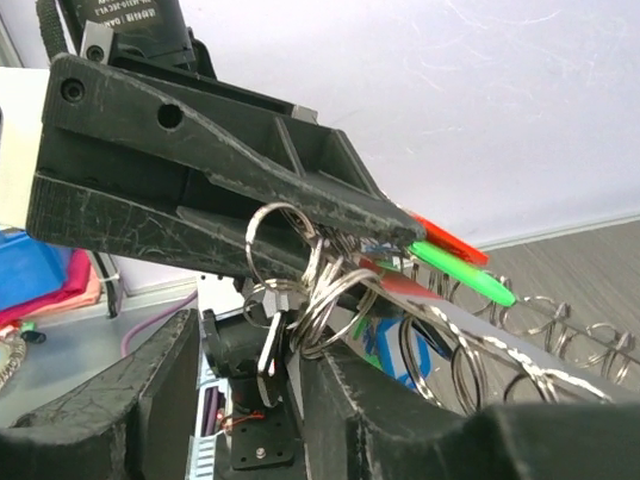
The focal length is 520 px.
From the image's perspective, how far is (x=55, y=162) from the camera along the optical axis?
0.15m

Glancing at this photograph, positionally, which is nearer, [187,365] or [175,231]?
[187,365]

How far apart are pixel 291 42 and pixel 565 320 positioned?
491 mm

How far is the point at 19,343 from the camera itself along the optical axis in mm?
783

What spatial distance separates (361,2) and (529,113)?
298mm

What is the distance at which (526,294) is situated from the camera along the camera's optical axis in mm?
710

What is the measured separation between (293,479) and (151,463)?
487 mm

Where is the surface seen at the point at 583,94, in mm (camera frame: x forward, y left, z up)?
(795, -373, 207)

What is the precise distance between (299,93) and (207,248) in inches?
24.95

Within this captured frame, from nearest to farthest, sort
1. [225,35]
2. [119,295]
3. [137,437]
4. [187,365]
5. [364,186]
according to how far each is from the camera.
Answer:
[137,437], [187,365], [364,186], [225,35], [119,295]

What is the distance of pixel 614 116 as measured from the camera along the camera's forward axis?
81.6 centimetres

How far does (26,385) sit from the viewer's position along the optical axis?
0.71m

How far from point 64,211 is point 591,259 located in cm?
74.7

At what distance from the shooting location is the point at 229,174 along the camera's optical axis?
14.0cm

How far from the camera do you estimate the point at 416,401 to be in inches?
3.30

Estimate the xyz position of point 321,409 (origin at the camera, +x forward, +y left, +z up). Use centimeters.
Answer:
(9.7, 0.0, -3.2)

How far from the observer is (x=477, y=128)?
801 millimetres

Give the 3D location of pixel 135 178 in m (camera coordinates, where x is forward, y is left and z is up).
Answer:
(0.162, 0.060, 0.020)

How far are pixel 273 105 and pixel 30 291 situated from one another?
0.83m

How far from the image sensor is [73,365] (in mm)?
733

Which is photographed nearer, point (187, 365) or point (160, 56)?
point (187, 365)

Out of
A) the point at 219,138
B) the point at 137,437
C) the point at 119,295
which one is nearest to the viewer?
the point at 137,437

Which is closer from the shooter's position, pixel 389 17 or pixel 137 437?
pixel 137 437
